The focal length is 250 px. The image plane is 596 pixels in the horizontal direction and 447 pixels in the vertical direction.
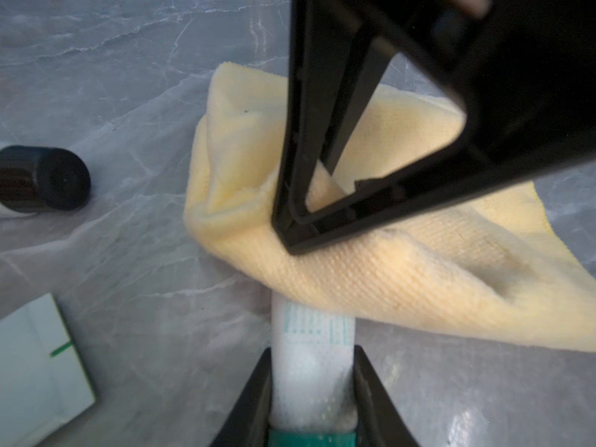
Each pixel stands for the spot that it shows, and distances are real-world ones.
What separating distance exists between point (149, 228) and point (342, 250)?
0.102 metres

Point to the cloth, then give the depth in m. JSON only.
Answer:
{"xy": [390, 278], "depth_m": 0.071}

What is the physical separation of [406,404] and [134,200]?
0.155 m

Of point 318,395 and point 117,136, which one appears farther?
point 117,136

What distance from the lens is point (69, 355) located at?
3.87 inches

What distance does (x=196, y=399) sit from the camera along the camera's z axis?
0.098 m

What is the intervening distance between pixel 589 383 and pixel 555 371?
1.5 cm

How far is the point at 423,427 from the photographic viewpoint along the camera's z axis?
9.3cm

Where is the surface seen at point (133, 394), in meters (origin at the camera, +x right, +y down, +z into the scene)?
(-0.060, 0.059, 0.098)

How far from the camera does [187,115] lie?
0.169 m

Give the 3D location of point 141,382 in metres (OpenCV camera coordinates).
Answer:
(-0.059, 0.056, 0.100)

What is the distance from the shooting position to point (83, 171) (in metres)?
0.129

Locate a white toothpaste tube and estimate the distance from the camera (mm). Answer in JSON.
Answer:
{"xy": [312, 372], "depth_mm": 84}

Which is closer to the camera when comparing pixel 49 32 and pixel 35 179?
pixel 35 179

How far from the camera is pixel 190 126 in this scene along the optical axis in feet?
0.538

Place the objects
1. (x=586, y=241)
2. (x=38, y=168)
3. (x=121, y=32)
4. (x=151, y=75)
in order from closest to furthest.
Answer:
(x=38, y=168), (x=586, y=241), (x=151, y=75), (x=121, y=32)

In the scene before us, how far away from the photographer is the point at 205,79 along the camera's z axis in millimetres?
187

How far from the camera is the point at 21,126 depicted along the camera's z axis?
0.518ft

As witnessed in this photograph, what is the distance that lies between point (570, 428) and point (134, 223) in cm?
21.0
